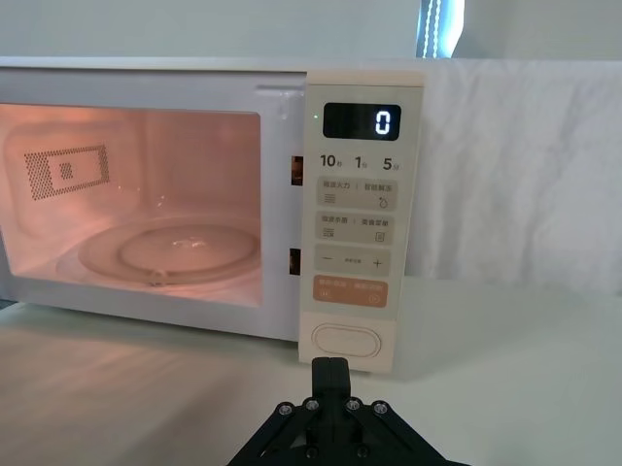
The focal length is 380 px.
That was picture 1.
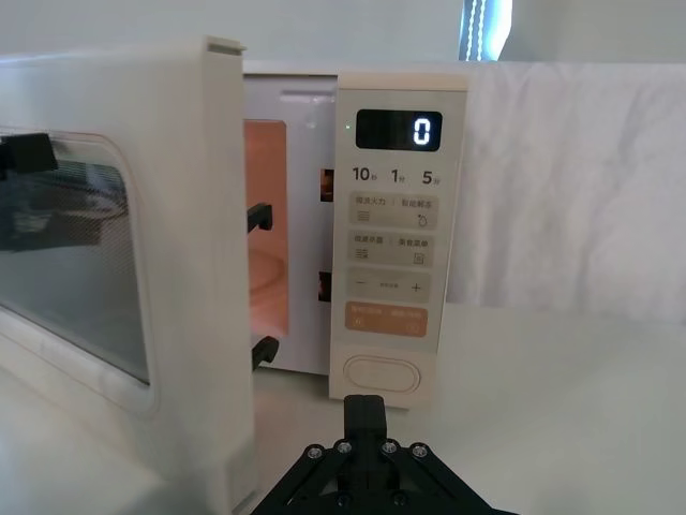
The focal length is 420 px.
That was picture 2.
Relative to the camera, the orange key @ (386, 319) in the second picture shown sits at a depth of 30.3 centimetres.
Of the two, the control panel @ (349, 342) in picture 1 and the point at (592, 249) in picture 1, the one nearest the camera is the control panel @ (349, 342) in picture 1.
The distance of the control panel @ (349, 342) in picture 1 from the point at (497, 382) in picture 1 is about 14.2 centimetres.
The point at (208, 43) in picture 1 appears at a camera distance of 76.5 centimetres.
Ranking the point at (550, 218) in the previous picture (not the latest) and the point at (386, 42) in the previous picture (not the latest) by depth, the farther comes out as the point at (386, 42) in the previous picture (not the latest).
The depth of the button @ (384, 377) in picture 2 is 31.9 centimetres.
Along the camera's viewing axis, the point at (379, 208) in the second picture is 27.9 centimetres out.
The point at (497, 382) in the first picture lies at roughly 33.9 centimetres from the camera.
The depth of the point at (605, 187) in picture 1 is 54.7 centimetres.
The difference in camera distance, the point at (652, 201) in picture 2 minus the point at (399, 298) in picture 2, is 25.2 centimetres.
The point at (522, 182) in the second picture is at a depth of 57.3 centimetres.
